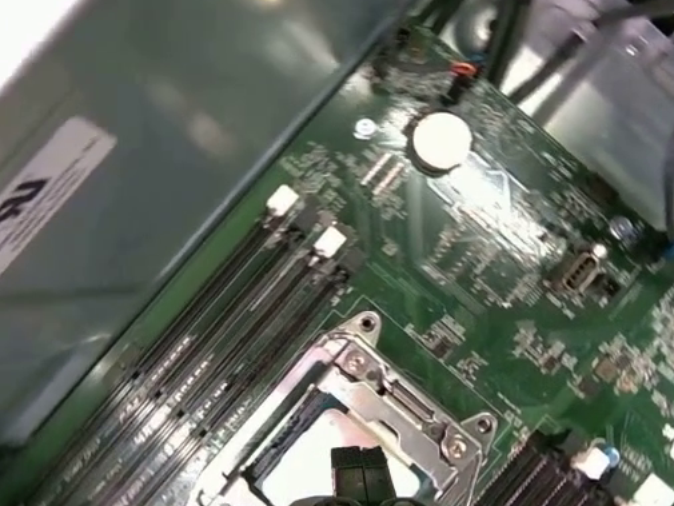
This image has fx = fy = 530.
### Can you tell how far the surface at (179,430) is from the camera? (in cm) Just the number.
18.2

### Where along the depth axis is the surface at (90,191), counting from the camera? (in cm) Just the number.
9.0

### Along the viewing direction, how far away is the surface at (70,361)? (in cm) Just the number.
16.8

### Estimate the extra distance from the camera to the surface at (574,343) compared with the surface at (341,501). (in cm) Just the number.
8.3

